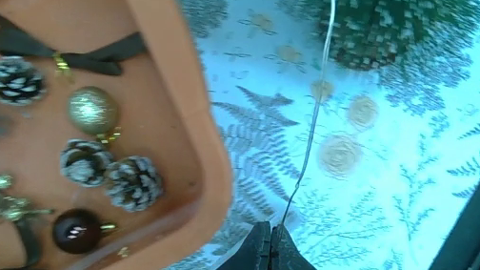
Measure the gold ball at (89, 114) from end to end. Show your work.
Physical span ≈ 3.5 cm
Endpoints: (78, 128), (108, 93)
Span in pixels = √((108 − 78)² + (128 − 93)²) = 46 px
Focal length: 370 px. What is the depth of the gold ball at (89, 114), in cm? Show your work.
Distance = focal length × physical span / span in pixels = 370 × 3.5 / 46 = 28.2 cm
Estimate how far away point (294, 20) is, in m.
0.31
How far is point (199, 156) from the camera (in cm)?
21.2
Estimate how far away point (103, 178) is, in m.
0.29
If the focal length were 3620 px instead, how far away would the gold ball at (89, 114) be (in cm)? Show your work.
Distance = focal length × physical span / span in pixels = 3620 × 3.5 / 46 = 275.4 cm
